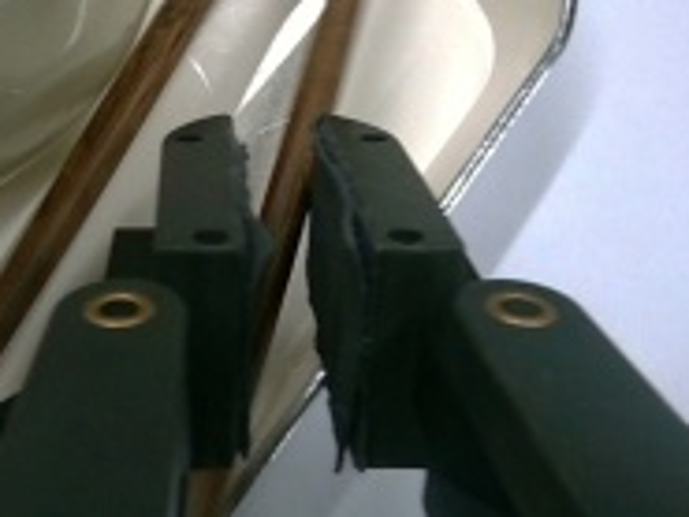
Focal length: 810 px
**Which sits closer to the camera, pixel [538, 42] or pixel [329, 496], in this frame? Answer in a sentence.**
Pixel [329, 496] is in front.

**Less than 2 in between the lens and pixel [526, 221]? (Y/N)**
N

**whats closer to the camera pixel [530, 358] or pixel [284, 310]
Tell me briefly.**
Going with pixel [530, 358].

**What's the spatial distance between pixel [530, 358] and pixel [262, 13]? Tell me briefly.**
Roughly 3.9 in in a straight line.

